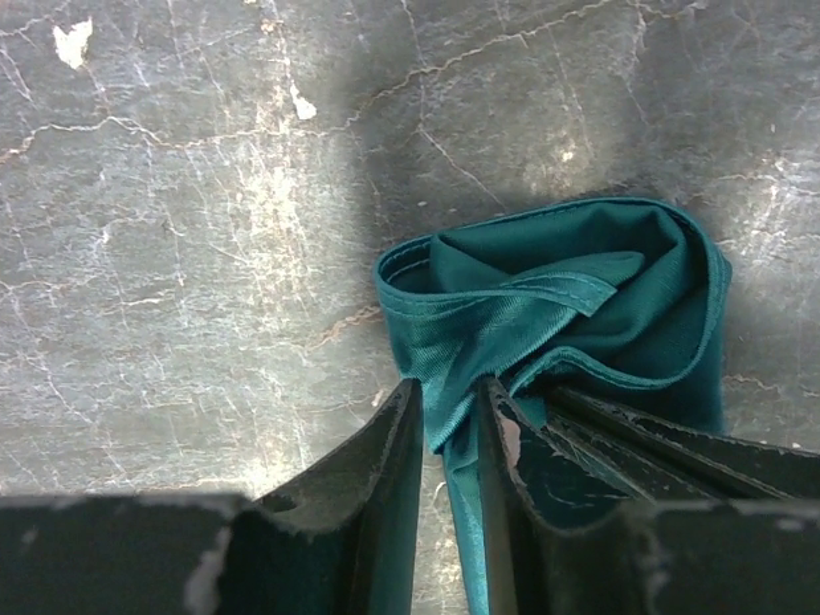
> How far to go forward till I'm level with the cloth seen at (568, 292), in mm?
11 millimeters
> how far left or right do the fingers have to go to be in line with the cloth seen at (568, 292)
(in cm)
2.9 centimeters to the right
